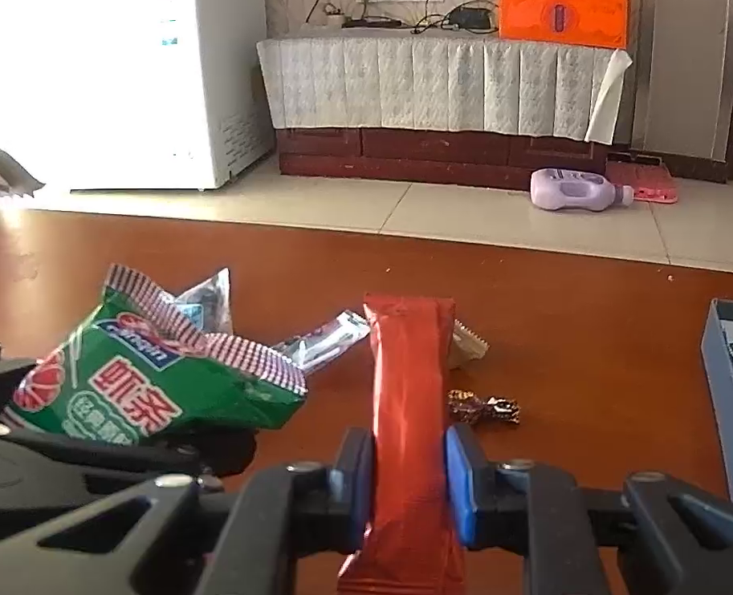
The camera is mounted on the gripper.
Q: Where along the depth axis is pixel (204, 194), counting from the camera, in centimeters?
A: About 210.2cm.
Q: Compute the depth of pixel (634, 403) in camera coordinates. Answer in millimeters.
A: Pixel (634, 403) sits about 346mm away.
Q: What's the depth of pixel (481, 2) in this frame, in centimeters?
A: Looks like 204.9cm.
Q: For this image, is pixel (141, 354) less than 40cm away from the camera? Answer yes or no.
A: yes
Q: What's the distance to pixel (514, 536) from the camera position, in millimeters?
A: It's roughly 90mm from the lens.
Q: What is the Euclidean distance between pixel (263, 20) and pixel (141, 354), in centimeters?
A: Around 231.5cm, point to point.
